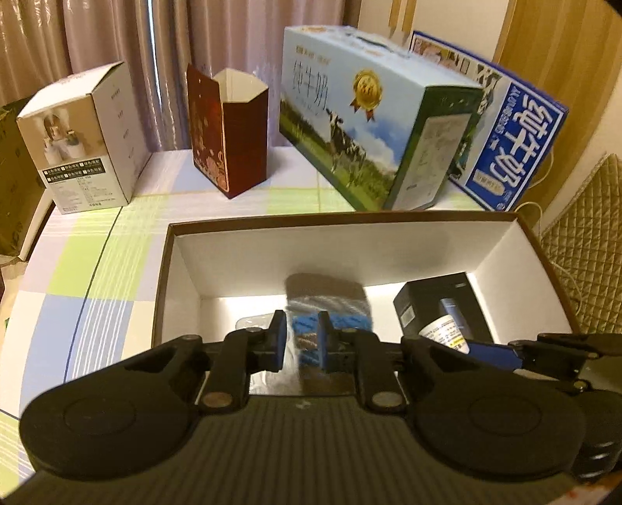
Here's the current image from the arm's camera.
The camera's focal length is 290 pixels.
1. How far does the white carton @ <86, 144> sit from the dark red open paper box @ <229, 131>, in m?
Estimated: 0.184 metres.
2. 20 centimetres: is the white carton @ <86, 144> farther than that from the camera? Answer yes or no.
yes
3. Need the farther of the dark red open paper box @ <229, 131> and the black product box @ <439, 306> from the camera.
The dark red open paper box is more distant.
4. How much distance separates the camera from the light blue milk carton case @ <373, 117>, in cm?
28.5 centimetres.
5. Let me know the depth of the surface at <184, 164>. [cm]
About 42.0 centimetres from the camera.
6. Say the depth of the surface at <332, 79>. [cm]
Estimated at 31.2 centimetres.
